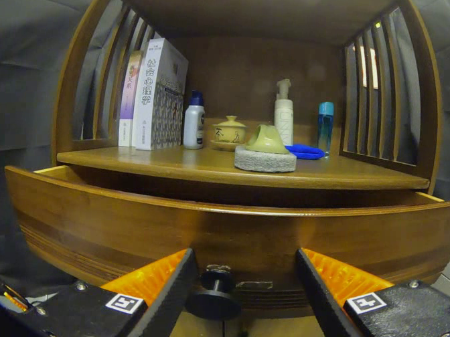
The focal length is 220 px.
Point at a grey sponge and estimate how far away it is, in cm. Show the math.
Position in the image: (250, 161)
Edges: (234, 156), (295, 166)
Apparent size = sqrt((295 - 234)**2 + (166 - 156)**2) = 62 px
Physical size ~ 7.4 cm
Distance = focal length * physical size / apparent size = 220 * 7.4 / 62 = 26.3 cm
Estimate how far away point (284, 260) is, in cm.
13.8
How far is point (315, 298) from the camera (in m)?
0.090
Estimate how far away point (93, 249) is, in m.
0.140
